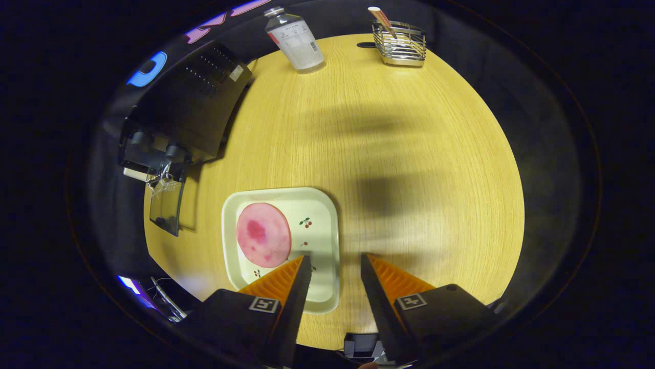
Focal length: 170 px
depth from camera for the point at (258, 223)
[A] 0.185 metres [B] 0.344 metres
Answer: A
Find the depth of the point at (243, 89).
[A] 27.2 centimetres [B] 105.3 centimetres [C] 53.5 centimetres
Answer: A
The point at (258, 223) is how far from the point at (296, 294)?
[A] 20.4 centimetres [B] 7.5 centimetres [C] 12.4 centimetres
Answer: C
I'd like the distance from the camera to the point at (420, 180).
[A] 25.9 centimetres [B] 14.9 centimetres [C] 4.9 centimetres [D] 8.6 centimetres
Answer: B
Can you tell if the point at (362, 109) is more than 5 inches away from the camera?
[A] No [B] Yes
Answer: B
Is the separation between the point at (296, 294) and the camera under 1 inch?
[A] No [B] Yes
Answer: A
